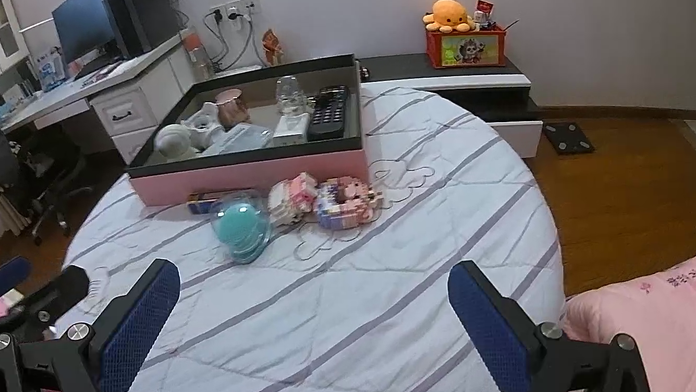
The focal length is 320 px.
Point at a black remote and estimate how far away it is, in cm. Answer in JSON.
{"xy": [329, 113], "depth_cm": 40.8}
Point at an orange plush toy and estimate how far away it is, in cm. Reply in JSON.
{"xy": [448, 16], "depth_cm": 107.2}
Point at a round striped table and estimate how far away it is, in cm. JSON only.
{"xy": [344, 337], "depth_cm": 20.4}
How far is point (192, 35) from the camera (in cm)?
136.1
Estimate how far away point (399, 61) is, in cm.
132.6
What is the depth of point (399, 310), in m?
0.21
